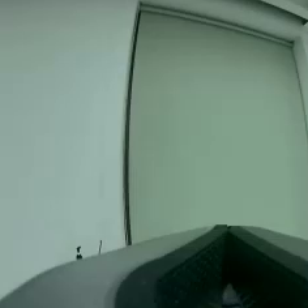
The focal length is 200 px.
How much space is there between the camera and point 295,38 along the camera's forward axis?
1361 millimetres

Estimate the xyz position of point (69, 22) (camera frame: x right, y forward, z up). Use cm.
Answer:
(-57.0, 109.6, 77.3)

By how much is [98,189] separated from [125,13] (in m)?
1.070

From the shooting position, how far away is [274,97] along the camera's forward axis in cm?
134.2

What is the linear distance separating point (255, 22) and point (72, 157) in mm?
1694

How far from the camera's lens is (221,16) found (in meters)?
1.307

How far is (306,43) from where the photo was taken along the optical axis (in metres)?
1.281

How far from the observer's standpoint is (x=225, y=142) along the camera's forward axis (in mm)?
1285

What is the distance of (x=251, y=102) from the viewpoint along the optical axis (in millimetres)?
1325

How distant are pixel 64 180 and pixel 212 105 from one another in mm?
1011

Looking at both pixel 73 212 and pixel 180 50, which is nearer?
pixel 73 212

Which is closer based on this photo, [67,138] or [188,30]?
[67,138]

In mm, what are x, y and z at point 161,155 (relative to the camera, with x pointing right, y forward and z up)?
(43, 1259, -13)

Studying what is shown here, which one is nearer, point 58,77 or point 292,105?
point 58,77

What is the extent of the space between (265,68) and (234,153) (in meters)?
0.820

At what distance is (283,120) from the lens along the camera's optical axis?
4.364ft

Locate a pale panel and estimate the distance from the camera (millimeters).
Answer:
(215, 129), 1290 millimeters

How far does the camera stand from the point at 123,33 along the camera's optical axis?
3.665 feet
